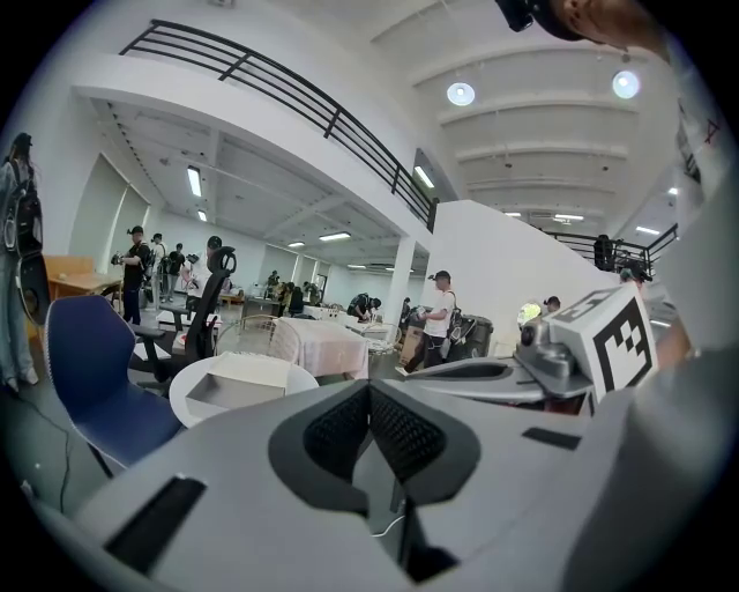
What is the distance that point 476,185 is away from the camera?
5.084 m

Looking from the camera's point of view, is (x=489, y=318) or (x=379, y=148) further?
(x=489, y=318)

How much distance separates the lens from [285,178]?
231.9cm

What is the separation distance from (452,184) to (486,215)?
196.1 centimetres

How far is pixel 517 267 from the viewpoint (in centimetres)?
277.4

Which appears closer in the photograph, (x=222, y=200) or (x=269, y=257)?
(x=222, y=200)

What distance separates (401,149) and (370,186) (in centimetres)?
178.0

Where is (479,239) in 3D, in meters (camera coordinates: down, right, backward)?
(-1.178, 2.384, -3.240)

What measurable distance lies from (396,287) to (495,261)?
2.109 meters

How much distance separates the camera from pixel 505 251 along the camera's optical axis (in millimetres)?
2940

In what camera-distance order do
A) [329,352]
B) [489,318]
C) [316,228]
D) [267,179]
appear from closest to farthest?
[329,352] → [267,179] → [489,318] → [316,228]

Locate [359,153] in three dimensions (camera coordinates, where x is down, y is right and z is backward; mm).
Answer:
(-2184, -119, -2241)

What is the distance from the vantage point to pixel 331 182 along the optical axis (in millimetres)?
1918

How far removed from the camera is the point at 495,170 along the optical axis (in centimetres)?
421.2

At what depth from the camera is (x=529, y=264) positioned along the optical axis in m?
2.659

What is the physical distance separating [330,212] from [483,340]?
3.601m

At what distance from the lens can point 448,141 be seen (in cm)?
398.8
